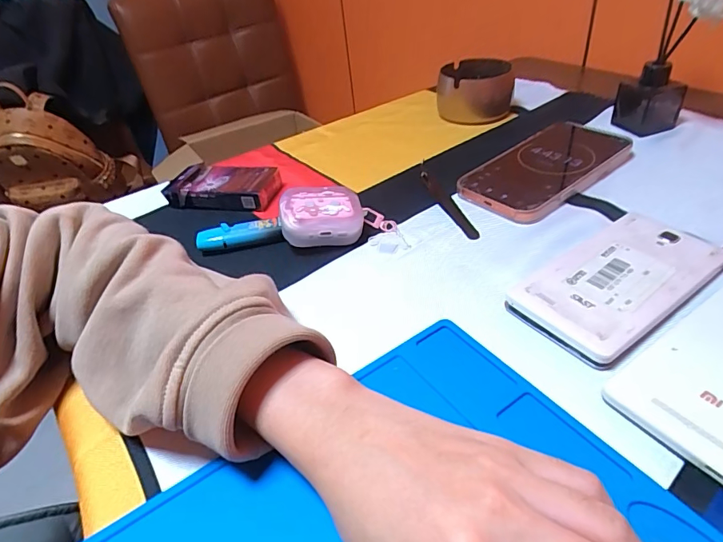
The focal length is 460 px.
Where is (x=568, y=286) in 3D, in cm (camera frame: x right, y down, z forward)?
(13.1, 1.0, 29.0)

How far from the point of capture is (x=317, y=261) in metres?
0.354

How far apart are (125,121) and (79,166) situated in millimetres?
338

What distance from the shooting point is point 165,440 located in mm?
246

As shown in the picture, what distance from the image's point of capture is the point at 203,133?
1.125 meters

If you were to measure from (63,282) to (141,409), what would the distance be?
0.354ft

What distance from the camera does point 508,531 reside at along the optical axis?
0.149m

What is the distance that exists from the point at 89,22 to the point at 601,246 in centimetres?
134.2

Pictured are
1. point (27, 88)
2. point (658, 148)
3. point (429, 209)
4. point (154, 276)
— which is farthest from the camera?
point (27, 88)

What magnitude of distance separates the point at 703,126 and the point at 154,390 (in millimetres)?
543

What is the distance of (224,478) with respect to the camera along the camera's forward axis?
22.7 cm

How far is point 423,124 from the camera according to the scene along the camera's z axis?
0.563 m

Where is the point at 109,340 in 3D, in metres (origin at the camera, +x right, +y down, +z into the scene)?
(-0.134, 0.037, 0.244)

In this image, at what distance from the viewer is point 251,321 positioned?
228 millimetres

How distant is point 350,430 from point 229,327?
0.077 meters

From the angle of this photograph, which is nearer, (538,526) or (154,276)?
(538,526)

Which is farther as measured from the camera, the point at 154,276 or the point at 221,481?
the point at 154,276

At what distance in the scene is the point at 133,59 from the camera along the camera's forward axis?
45.39 inches

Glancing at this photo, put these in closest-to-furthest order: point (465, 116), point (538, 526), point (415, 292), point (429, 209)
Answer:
point (538, 526), point (415, 292), point (429, 209), point (465, 116)

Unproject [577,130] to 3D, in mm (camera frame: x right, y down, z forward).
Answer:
(212, -138, 450)

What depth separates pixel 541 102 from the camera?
56.0cm

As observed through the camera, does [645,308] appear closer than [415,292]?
Yes
